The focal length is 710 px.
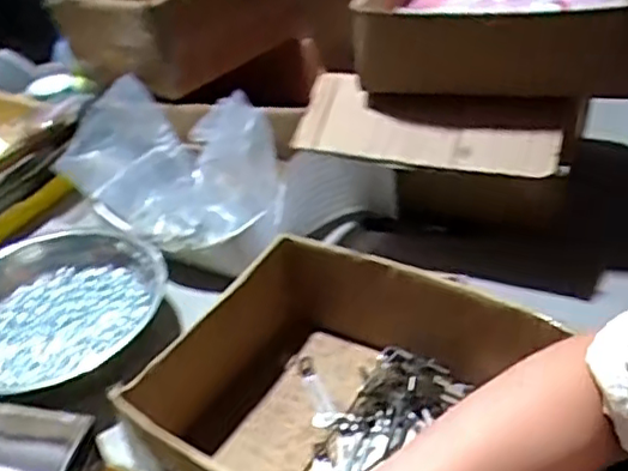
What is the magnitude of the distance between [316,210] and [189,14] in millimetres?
428

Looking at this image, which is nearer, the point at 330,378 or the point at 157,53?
the point at 330,378

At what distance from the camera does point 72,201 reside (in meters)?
0.96

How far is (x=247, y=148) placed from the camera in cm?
81.6

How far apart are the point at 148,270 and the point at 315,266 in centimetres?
22.3

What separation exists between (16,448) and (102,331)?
0.23 m

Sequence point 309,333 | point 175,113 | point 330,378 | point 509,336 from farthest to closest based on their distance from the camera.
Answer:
point 175,113 → point 309,333 → point 330,378 → point 509,336

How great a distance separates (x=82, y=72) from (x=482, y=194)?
595 mm

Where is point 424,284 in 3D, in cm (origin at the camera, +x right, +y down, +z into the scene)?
(9.9, 4.4, 63.4)

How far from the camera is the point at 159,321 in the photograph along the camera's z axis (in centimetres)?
79.2

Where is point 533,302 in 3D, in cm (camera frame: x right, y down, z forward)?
(25.0, 7.6, 80.7)

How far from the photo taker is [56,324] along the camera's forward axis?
0.80 metres

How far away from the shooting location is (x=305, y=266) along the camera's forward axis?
27.68 inches

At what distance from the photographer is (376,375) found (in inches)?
26.27

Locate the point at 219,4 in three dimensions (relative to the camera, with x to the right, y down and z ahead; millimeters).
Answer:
(-141, -347, 1062)

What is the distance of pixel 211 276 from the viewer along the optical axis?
0.85 metres

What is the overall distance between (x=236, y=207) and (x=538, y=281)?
0.44 meters

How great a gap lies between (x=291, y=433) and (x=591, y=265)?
0.55 m

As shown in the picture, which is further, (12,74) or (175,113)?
(12,74)

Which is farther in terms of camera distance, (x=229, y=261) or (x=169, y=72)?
(x=169, y=72)

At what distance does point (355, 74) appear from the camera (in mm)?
771

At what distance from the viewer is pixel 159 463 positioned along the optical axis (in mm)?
560

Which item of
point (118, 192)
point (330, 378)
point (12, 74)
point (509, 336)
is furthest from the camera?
point (12, 74)
